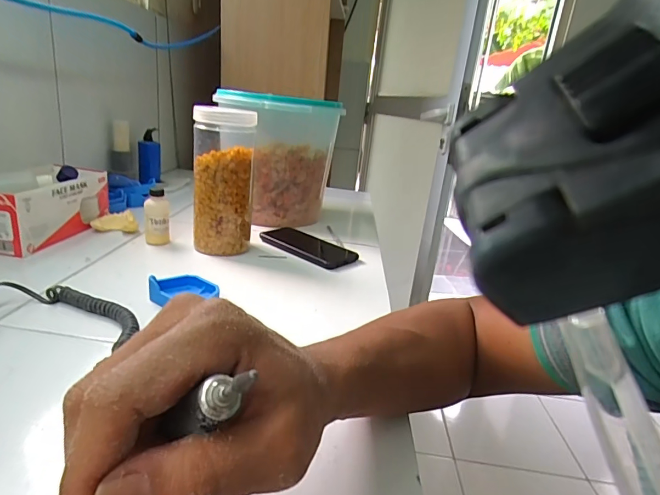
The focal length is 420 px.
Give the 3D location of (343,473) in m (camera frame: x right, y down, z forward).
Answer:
(0.009, 0.158, 0.297)

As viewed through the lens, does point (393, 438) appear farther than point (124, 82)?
No

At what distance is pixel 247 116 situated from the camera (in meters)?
0.577

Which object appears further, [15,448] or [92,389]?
[15,448]

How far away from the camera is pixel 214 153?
58.4 cm

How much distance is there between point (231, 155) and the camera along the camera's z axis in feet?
1.925

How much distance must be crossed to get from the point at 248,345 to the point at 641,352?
0.254 meters

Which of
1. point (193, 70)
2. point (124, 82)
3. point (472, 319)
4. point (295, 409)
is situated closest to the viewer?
point (295, 409)

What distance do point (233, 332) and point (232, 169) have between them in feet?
1.516

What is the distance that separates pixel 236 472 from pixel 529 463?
152.7 cm

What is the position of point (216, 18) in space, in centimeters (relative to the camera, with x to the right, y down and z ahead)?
(-33.7, -67.6, 123.5)

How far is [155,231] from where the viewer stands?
2.098 feet

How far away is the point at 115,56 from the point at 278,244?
601 millimetres

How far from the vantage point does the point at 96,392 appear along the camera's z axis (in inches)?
5.37

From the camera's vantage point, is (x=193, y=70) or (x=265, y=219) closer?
(x=265, y=219)

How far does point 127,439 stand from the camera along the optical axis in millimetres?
136

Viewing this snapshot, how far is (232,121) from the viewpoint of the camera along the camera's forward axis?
57.4 cm

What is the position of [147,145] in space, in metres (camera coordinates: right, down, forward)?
(-0.432, -0.241, 0.981)

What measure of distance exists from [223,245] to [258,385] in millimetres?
479

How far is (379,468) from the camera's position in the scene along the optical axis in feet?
1.001

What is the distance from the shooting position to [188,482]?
136 millimetres

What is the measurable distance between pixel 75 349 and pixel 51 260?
0.771 ft

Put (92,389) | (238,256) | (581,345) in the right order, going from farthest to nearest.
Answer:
(238,256) > (581,345) > (92,389)
